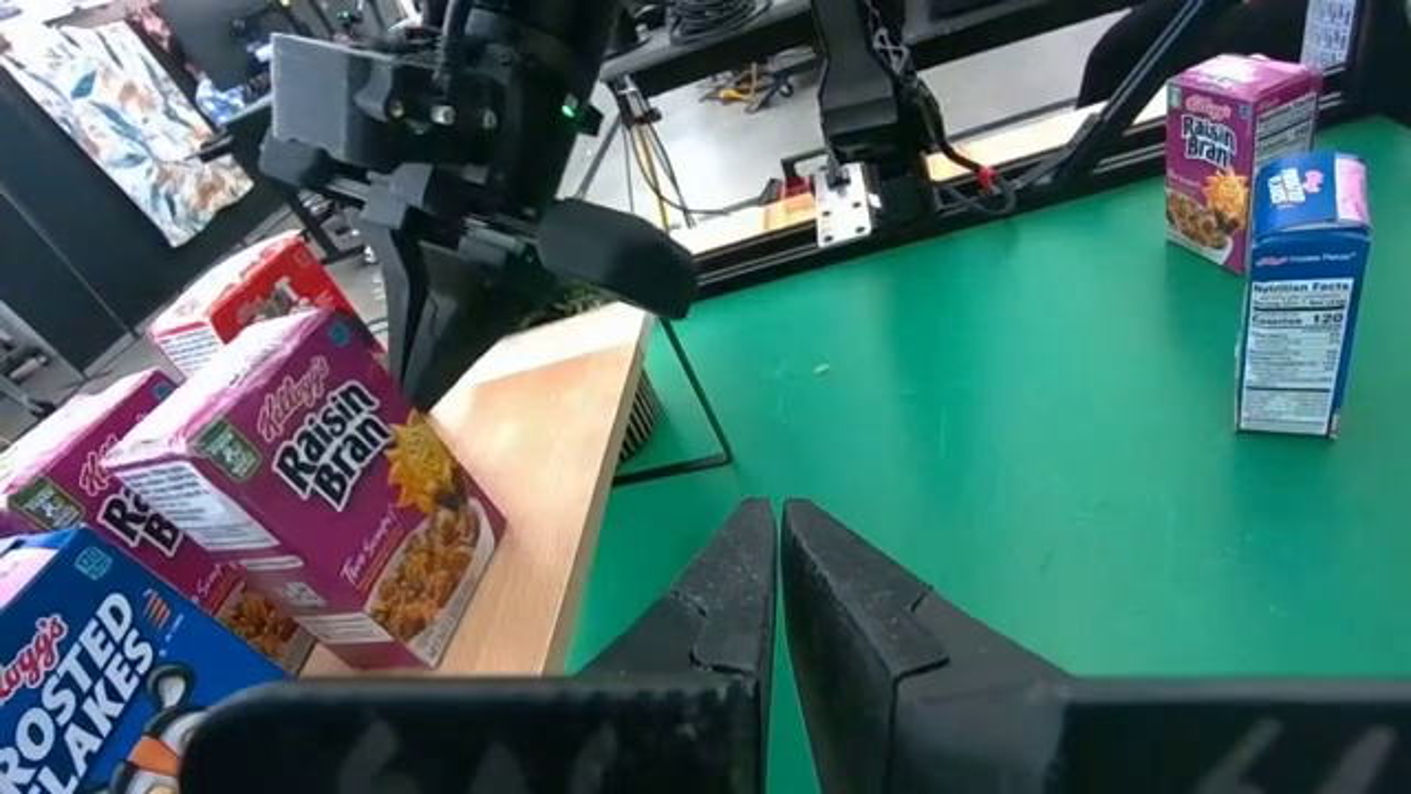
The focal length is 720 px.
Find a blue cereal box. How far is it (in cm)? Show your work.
Pixel: (1310, 186)
Endpoints: (1291, 432), (1318, 153)
Size in pixels = √((1318 - 1291)² + (432 - 153)²) = 280 px
Real size ≈ 13.7 cm
Distance from the camera = focal length × real size / size in pixels = 720 × 13.7 / 280 = 35.2 cm
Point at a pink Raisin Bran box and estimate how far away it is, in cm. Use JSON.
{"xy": [287, 455], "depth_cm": 22.2}
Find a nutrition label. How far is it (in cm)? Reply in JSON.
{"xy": [1295, 331], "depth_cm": 33.3}
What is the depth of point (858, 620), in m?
0.067
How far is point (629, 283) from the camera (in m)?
0.236
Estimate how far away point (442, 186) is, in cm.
26.0
